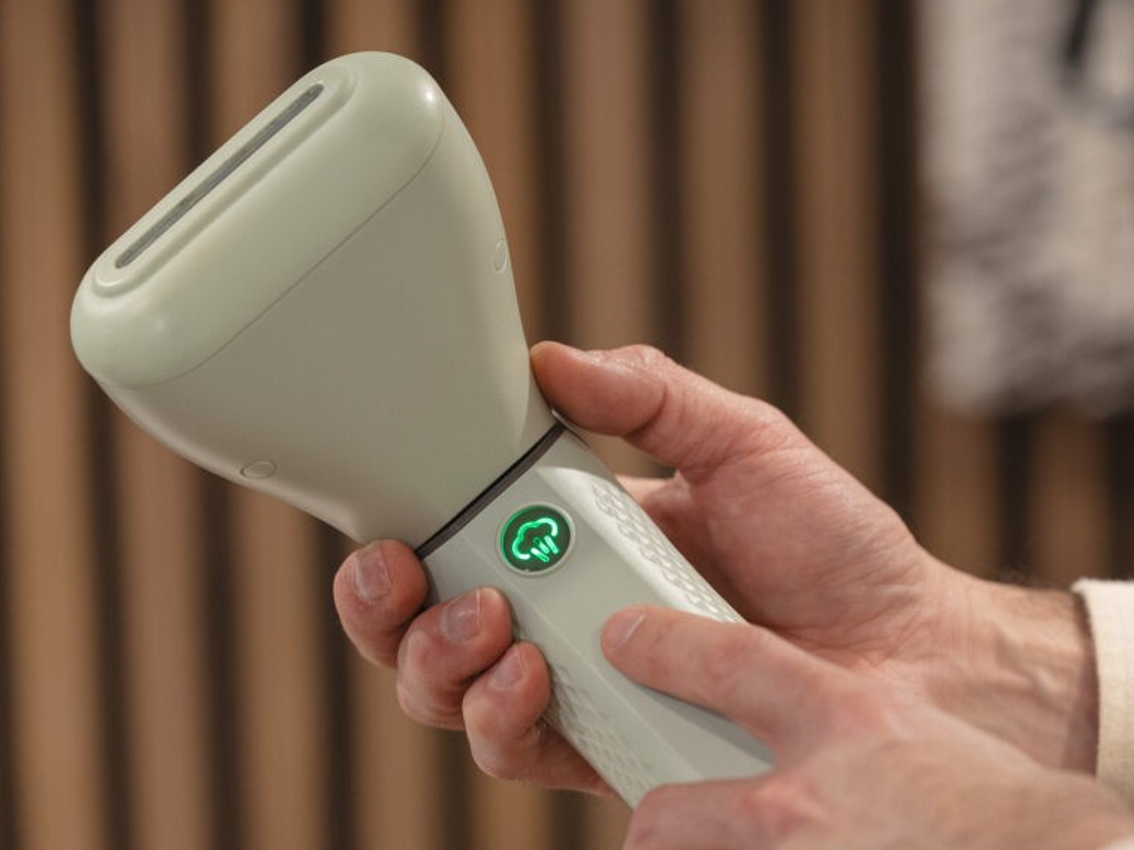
what is distance of the handheld garment steamer at x=393, y=389 to the camera -> The handheld garment steamer at x=393, y=389 has a depth from the camera of 450 millimeters.
Along the viewing direction, how far away is the point at x=336, y=386? -> From where the picture was taken, the point at x=336, y=386 is about 443 millimeters away.
is the camera less than 200 millimeters away from the point at x=320, y=401
Write 1 for yes and 0 for no. -> 0
what is distance between the handheld garment steamer at x=393, y=389 and the point at x=320, y=401 -> Taking depth into account, the handheld garment steamer at x=393, y=389 and the point at x=320, y=401 are 17 millimeters apart.
So how far away from us is the point at x=758, y=728 in this picture? -> From the lens, the point at x=758, y=728 is about 422 millimeters away.
dist the point at x=933, y=799 to the point at x=758, y=728? -> A string stretched from the point at x=933, y=799 to the point at x=758, y=728 would measure 51 millimeters.
